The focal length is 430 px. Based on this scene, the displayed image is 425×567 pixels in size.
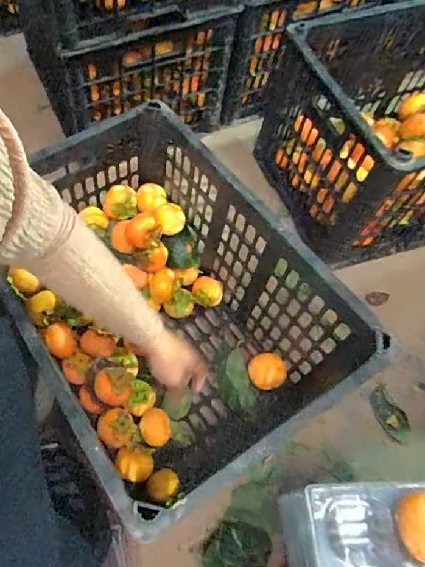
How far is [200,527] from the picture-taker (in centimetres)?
65.1

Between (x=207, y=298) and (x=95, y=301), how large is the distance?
1.023 ft

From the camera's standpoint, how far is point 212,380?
0.740 m

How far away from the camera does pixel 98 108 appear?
85.4 cm

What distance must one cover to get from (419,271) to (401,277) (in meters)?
0.043

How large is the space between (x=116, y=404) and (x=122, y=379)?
0.151 ft

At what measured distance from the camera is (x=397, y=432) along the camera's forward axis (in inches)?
29.73

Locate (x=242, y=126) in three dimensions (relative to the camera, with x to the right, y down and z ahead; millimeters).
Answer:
(57, -376, 1071)

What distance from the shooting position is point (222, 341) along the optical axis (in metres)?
0.767

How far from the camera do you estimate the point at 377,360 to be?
0.498 meters

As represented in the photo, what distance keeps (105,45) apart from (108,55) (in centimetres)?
2.1

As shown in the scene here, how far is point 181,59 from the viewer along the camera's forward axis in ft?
2.766

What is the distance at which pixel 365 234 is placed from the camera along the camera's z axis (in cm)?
84.9

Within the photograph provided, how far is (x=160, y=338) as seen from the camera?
52.3 centimetres

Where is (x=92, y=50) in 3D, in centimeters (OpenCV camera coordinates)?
(-21.7, -40.9, 74.1)

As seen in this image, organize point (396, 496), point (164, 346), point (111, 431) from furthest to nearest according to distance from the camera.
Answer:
point (111, 431), point (164, 346), point (396, 496)

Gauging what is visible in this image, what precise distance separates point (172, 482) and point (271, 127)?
2.596 feet

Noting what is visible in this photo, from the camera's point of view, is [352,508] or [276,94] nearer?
[352,508]

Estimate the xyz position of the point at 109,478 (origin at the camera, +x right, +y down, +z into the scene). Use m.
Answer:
(-0.102, 0.188, 0.402)

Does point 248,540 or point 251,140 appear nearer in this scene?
point 248,540

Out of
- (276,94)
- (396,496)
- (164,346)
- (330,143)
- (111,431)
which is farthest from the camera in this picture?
(276,94)

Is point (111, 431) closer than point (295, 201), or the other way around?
point (111, 431)

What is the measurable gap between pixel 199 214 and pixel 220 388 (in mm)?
293
